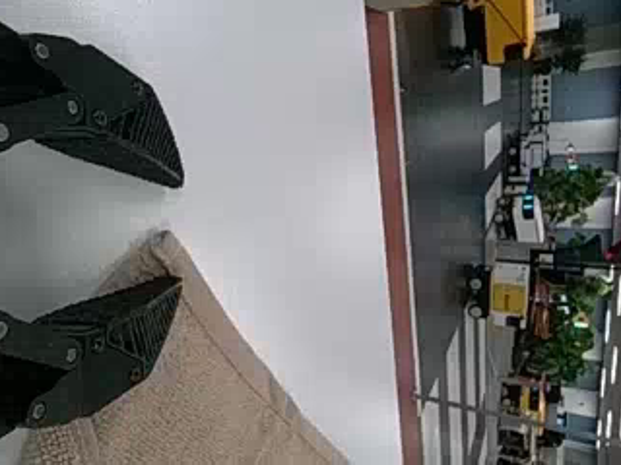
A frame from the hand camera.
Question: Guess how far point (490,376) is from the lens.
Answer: It's roughly 686.2 centimetres from the lens.

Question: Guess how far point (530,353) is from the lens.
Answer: It's roughly 904.5 centimetres from the lens.

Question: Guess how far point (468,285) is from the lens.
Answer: It's roughly 532.2 centimetres from the lens.

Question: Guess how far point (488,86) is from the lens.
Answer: It's roughly 617.0 centimetres from the lens.

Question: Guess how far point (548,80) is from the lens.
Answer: It's roughly 1206.7 centimetres from the lens.

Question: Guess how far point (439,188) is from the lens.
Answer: It's roughly 394.0 centimetres from the lens.

